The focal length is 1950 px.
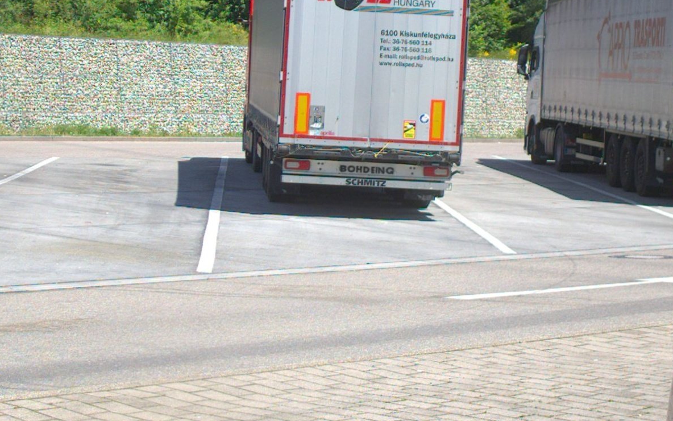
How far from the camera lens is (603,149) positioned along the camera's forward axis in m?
42.8

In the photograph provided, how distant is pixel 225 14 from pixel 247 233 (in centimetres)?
3619

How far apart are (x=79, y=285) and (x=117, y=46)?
117 ft

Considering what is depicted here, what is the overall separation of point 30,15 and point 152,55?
3836 millimetres

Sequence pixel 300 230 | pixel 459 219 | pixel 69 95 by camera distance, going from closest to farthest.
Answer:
pixel 300 230
pixel 459 219
pixel 69 95

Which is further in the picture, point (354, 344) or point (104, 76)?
point (104, 76)

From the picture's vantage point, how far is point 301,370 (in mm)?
10487

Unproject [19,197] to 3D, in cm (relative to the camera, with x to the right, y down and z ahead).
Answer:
(-453, -19, 2773)

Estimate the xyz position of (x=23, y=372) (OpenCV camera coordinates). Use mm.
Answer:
(-1795, 923, 11116)

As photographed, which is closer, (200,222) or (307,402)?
(307,402)

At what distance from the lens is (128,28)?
2179 inches

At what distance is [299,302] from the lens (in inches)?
628

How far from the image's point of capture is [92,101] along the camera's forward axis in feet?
170

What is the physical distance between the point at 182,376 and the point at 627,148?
27934mm

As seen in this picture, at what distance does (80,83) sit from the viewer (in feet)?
169

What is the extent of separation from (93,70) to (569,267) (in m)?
32.9

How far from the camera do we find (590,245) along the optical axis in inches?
951

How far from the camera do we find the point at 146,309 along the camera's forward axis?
15.2 meters

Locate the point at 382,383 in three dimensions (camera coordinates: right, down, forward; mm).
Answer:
(242, 896, 10227)

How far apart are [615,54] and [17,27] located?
1889 cm

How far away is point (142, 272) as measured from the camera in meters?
18.7

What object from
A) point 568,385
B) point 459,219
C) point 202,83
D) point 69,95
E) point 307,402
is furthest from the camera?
point 202,83

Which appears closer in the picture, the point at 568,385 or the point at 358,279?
the point at 568,385
